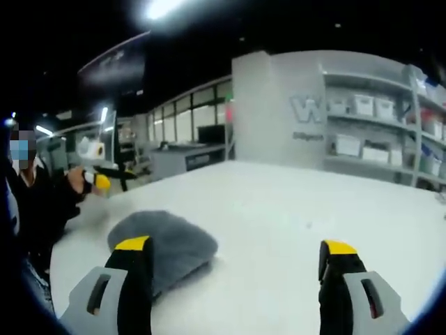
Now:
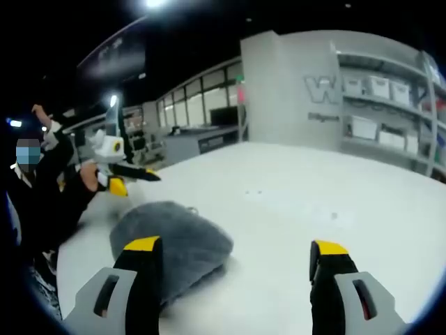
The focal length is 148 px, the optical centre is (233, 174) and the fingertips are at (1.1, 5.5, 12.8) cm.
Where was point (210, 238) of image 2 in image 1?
[199, 238]
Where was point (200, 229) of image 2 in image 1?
[188, 231]
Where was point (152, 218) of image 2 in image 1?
[141, 222]
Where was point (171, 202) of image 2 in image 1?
[160, 211]
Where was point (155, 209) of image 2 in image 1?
[144, 215]
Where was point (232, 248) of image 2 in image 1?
[217, 248]
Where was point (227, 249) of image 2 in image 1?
[213, 247]
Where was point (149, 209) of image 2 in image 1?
[139, 216]
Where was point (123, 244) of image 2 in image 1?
[114, 244]
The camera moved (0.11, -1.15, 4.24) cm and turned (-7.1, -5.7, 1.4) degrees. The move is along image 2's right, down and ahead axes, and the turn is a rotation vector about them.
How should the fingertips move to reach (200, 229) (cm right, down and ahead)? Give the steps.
Same point in image 1: (188, 231)
Lens distortion: too large to triangulate
Depth: about 20.1 cm
Right of the camera: about -4.8 cm
Down from the camera: about 7.9 cm
Offset = (right, down, depth) - fingertips = (-4.8, 7.9, 20.1) - (1.1, 5.5, 12.8) = (-5.9, 2.4, 7.3) cm
If I closed now, would that point be between the fingertips? no
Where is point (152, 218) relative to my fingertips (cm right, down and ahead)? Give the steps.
Same point in image 1: (141, 222)
Lens distortion: too large to triangulate
Depth: about 21.3 cm
Right of the camera: about -13.5 cm
Down from the camera: about 7.3 cm
Offset = (right, down, depth) - fingertips = (-13.5, 7.3, 21.3) - (1.1, 5.5, 12.8) = (-14.6, 1.8, 8.5) cm
If I closed now, would that point be between the fingertips? no
